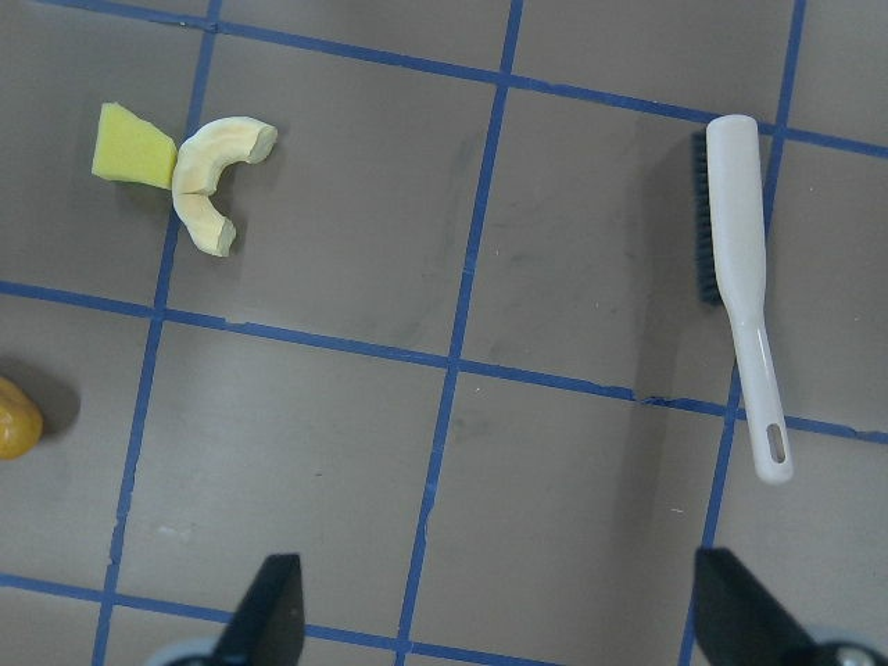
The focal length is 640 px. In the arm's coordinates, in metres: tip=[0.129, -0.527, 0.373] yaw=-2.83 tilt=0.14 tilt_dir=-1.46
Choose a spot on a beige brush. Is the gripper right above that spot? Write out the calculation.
Beige brush: at (743, 279)
Spot straight below the gripper: (451, 422)
Offset right in the picture ≈ 0.225 m
Offset up in the picture ≈ 0.110 m
Picture right, in the arm's axes = (cos(yaw), sin(yaw)) = (cos(-2.83), sin(-2.83)) = (-0.952, -0.307)
Picture up, in the arm's axes = (-sin(yaw), cos(yaw)) = (0.307, -0.952)
Move = offset right × picture right + offset up × picture up = 0.225 × (-0.952, -0.307) + 0.110 × (0.307, -0.952) = (-0.180, -0.174) m
New position = tip + move = (0.129, -0.527) + (-0.180, -0.174) = (-0.051, -0.701) m
Distance to move = √((-0.180)² + (-0.174)²) = 0.250 m
Lined up (within 0.02 m)? 0.250 ≥ 0.02, so no
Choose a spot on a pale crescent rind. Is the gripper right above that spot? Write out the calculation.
Pale crescent rind: at (215, 174)
Spot straight below the gripper: (451, 422)
Offset right in the picture ≈ -0.185 m
Offset up in the picture ≈ 0.203 m
Picture right, in the arm's axes = (cos(yaw), sin(yaw)) = (cos(-2.83), sin(-2.83)) = (-0.952, -0.307)
Picture up, in the arm's axes = (-sin(yaw), cos(yaw)) = (0.307, -0.952)
Move = offset right × picture right + offset up × picture up = -0.185 × (-0.952, -0.307) + 0.203 × (0.307, -0.952) = (0.238, -0.136) m
New position = tip + move = (0.129, -0.527) + (0.238, -0.136) = (0.367, -0.663) m
Distance to move = √(0.238² + (-0.136)²) = 0.274 m
Lined up (within 0.02 m)? 0.274 ≥ 0.02, so no
